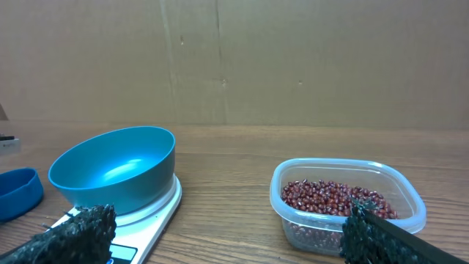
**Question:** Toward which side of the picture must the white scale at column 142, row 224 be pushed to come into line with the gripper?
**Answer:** right

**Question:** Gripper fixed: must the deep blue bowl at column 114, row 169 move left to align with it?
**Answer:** nope

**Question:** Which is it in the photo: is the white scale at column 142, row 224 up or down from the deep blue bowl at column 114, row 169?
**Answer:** down

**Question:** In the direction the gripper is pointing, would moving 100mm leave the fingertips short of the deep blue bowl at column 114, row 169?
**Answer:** yep

